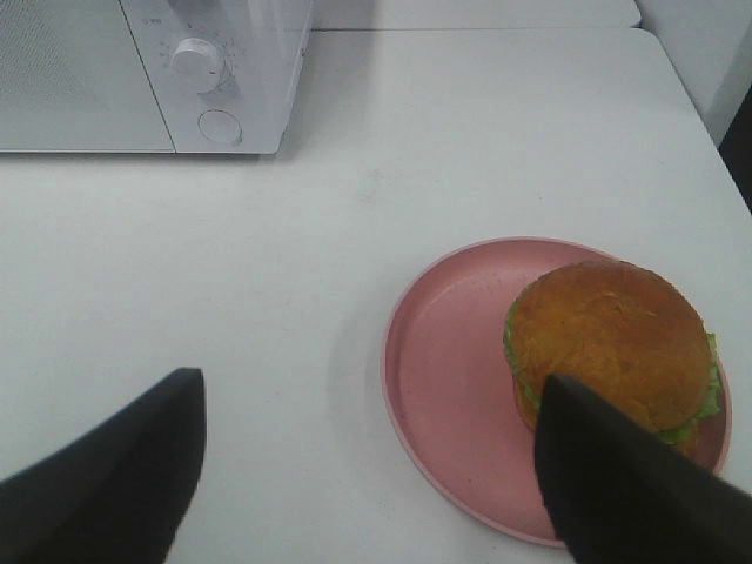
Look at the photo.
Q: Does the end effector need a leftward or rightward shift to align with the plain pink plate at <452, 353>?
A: Right
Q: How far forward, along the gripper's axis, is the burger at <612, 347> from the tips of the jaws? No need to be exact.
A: 6in
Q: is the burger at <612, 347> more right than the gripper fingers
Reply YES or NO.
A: YES
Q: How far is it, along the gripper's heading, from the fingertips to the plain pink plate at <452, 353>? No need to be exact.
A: 9in
